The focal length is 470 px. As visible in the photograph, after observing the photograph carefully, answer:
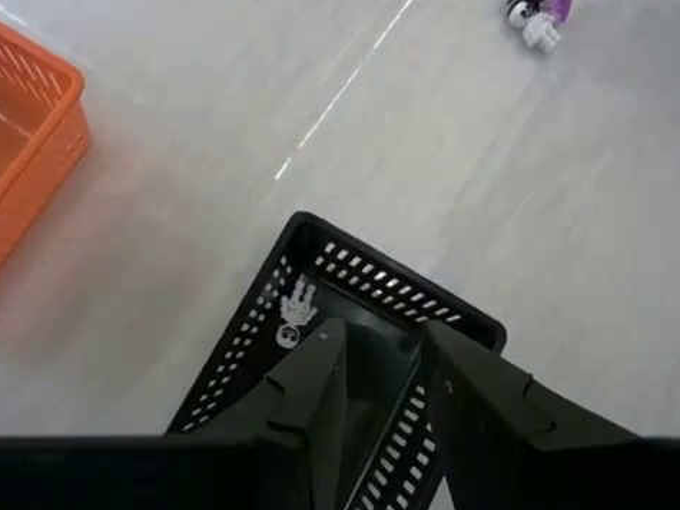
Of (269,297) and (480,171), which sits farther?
(480,171)

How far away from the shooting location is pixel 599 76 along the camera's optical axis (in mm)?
298

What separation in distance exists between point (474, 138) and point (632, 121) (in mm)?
111

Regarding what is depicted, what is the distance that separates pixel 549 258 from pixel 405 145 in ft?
0.361

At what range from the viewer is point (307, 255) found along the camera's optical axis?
23.4 centimetres

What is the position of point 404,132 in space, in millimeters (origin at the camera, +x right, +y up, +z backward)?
(38, 72, -274)

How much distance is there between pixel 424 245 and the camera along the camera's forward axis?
268 millimetres

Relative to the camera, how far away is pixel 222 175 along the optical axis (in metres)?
0.256

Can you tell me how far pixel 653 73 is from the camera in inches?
11.99

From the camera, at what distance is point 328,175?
0.264 m

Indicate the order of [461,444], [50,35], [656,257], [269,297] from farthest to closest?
[656,257]
[50,35]
[269,297]
[461,444]

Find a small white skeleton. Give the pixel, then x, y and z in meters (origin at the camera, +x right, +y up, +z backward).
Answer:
(297, 308), at (-0.022, -0.028, -0.238)

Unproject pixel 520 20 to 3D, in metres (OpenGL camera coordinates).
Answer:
(0.112, 0.146, -0.287)

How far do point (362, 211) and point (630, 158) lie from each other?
180 mm

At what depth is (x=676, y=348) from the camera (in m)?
0.284

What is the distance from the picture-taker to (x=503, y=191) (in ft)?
0.915

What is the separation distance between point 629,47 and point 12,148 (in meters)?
0.375

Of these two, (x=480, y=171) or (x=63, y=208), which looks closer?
(x=63, y=208)
